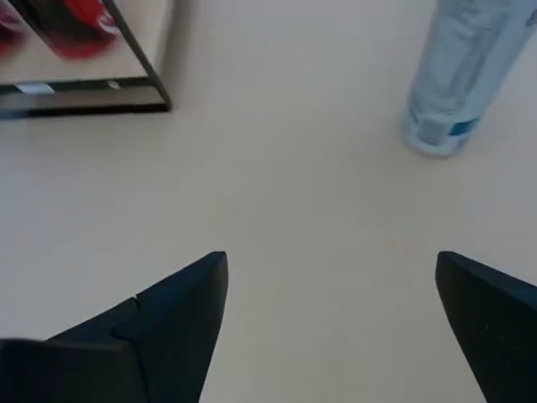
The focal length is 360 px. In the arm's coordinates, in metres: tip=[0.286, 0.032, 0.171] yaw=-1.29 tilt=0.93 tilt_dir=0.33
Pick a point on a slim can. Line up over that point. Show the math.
Slim can: at (463, 78)
Going straight down, the gripper lands at: (330, 364)
Error right in the image ≈ 0.081 m
Error up in the image ≈ 0.131 m
Image right, in the arm's axes = (cos(yaw), sin(yaw)) = (cos(-1.29), sin(-1.29)) = (0.277, -0.961)
Image up, in the arm's axes = (-sin(yaw), cos(yaw)) = (0.961, 0.277)
Move = error right × image right + error up × image up = 0.081 × (0.277, -0.961) + 0.131 × (0.961, 0.277) = (0.148, -0.042) m
New position = tip + move = (0.286, 0.032) + (0.148, -0.042) = (0.434, -0.010) m
Length of the move = √(0.148² + (-0.042)²) = 0.154 m
Lined up already (within 0.02 m)? 0.154 ≥ 0.02, so no
